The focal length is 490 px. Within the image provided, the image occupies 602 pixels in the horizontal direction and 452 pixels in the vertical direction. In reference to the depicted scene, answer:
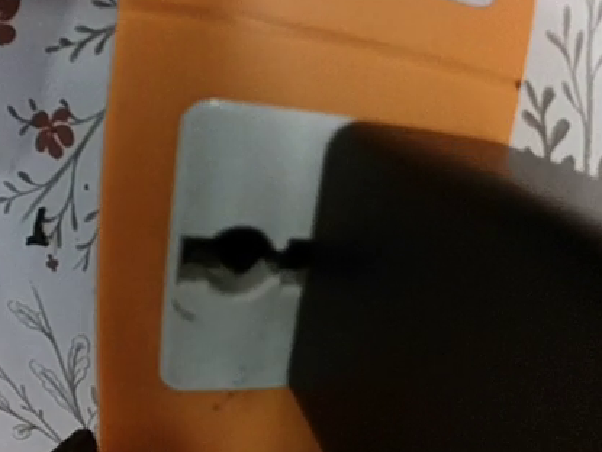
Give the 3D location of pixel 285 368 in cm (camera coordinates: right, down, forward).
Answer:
(-0.2, 1.9, 6.2)

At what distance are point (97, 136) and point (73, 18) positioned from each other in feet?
0.094

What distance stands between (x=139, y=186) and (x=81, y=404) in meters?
0.098

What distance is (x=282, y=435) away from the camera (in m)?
0.066

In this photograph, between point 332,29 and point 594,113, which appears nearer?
point 332,29

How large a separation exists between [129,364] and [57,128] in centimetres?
7.1

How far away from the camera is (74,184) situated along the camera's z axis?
0.106m

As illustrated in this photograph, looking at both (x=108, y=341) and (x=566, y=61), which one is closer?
(x=108, y=341)

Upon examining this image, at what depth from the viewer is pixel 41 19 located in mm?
99

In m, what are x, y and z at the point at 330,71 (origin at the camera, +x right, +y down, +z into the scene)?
(0.003, -0.016, 0.049)

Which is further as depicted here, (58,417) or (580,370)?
(58,417)

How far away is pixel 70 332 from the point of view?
4.50 inches

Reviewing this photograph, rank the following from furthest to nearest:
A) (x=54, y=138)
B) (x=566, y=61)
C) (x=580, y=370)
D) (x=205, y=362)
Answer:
1. (x=54, y=138)
2. (x=566, y=61)
3. (x=205, y=362)
4. (x=580, y=370)

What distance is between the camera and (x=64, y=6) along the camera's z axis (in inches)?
3.82

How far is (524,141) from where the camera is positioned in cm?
8.9

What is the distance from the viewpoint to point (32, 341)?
0.117 meters

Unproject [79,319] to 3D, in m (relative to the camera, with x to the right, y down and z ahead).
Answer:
(-0.055, 0.024, 0.113)

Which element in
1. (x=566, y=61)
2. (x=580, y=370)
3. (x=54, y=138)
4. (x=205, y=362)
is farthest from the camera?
(x=54, y=138)

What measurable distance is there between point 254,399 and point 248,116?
3.7 centimetres

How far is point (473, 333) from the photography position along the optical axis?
0.042 meters

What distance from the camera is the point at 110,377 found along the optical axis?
0.056 metres
